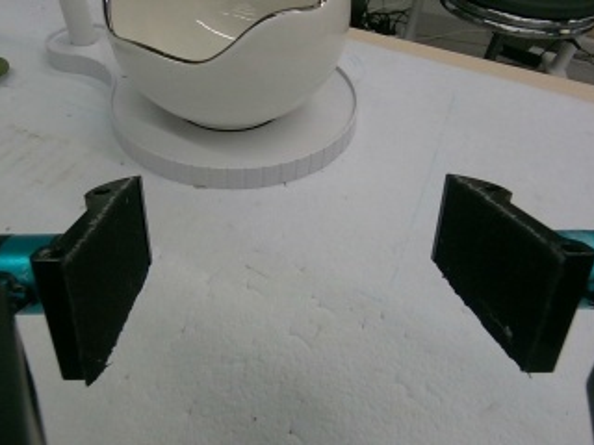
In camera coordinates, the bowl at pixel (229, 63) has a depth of 181 mm.
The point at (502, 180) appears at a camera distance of 255 mm.
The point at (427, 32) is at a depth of 2006 mm.
